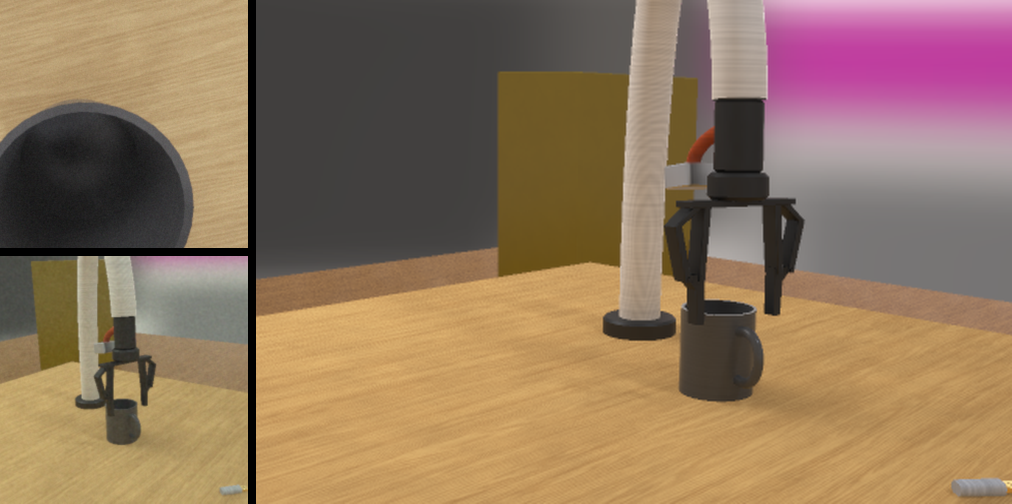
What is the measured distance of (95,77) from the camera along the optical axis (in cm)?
19.2

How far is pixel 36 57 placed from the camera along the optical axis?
0.611 ft

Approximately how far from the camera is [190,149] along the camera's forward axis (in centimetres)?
20.4

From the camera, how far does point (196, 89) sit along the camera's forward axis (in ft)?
0.66

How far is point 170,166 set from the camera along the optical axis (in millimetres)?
124
